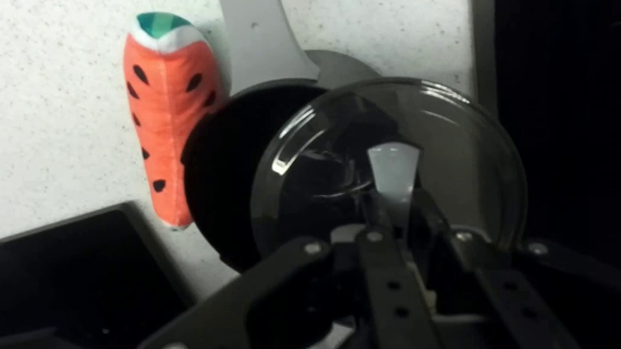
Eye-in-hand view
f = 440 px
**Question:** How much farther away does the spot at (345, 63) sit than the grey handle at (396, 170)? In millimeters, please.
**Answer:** Roughly 71 mm.

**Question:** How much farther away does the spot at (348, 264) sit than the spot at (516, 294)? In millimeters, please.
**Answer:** Roughly 28 mm.

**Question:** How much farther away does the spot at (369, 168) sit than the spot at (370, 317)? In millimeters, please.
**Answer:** Roughly 75 mm.

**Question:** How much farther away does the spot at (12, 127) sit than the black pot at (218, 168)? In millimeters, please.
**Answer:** Roughly 81 mm.

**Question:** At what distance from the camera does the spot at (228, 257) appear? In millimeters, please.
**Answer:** It's 233 mm away.

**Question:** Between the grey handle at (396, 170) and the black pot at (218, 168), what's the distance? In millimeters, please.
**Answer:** roughly 94 mm

